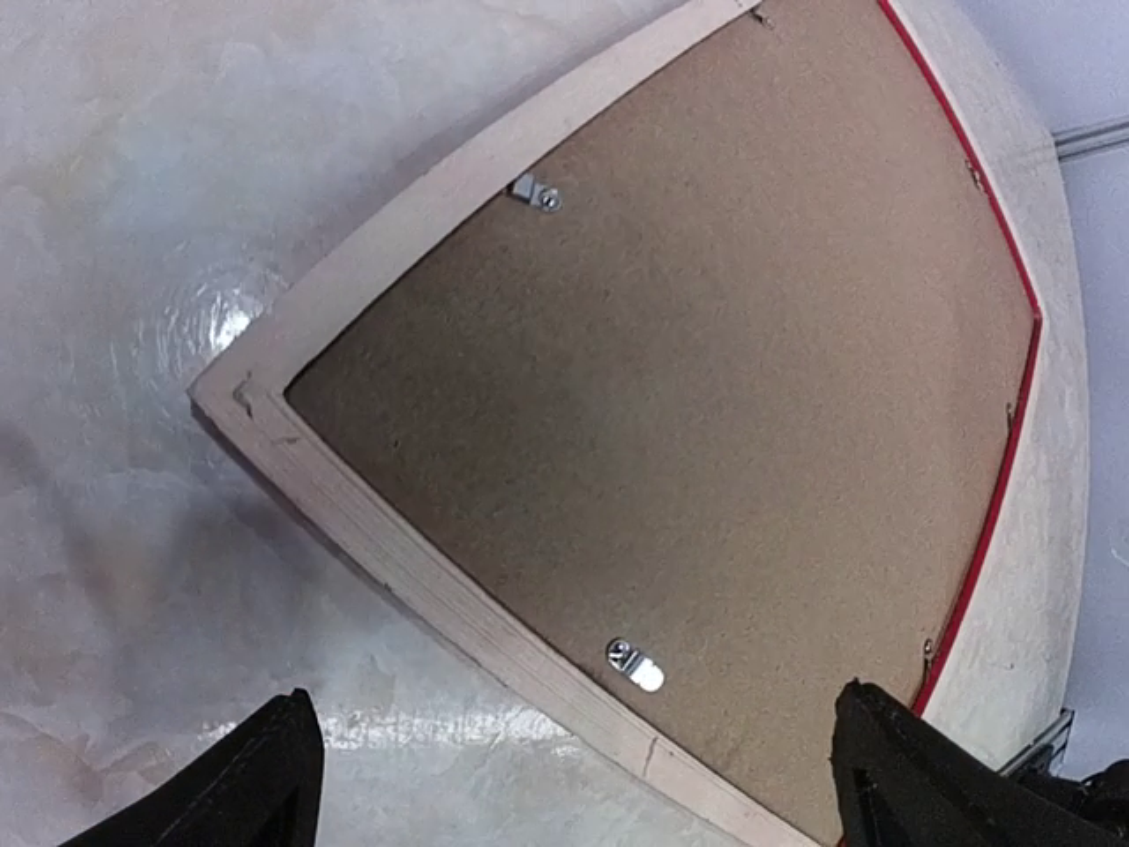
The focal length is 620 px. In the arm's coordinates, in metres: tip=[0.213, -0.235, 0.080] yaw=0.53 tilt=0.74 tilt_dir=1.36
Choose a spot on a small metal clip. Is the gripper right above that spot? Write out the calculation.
Small metal clip: pixel (526, 189)
Going straight down, the gripper lands at: (442, 645)
Gap right in the picture ≈ 0.027 m
Gap up in the picture ≈ 0.122 m
Picture right, in the arm's axes = (cos(yaw), sin(yaw)) = (cos(0.53), sin(0.53)) = (0.863, 0.506)
Picture up, in the arm's axes = (-sin(yaw), cos(yaw)) = (-0.506, 0.863)
Move = gap right × picture right + gap up × picture up = 0.027 × (0.863, 0.506) + 0.122 × (-0.506, 0.863) = (-0.038, 0.119) m
New position = tip + move = (0.213, -0.235) + (-0.038, 0.119) = (0.175, -0.116) m
Length of the move = √((-0.038)² + 0.119²) = 0.125 m
Lined up (within 0.02 m)? 0.125 ≥ 0.02, so no
